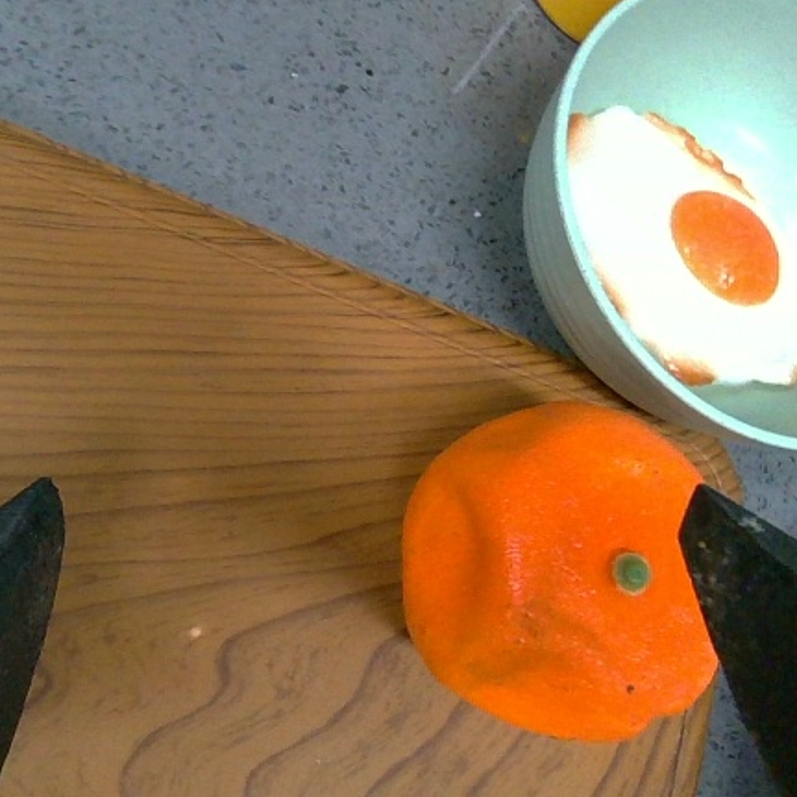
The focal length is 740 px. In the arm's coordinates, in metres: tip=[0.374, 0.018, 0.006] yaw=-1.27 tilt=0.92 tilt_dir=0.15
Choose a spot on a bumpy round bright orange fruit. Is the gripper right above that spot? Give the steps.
Bumpy round bright orange fruit: pixel (548, 568)
Spot straight below the gripper: (256, 578)
Offset right in the image ~ 0.047 m
Offset up in the image ~ -0.002 m
Image right, in the arm's axes = (cos(yaw), sin(yaw)) = (cos(-1.27), sin(-1.27)) = (0.296, -0.955)
Image up, in the arm's axes = (-sin(yaw), cos(yaw)) = (0.955, 0.296)
Move = offset right * image right + offset up * image up = 0.047 * (0.296, -0.955) + (-0.002) * (0.955, 0.296) = (0.012, -0.045) m
Target = tip + move = (0.374, 0.018) + (0.012, -0.045) = (0.386, -0.027) m
Length of the move = sqrt(0.012**2 + (-0.045)**2) = 0.047 m
Lined up (within 0.02 m)? 0.047 >= 0.02, so no
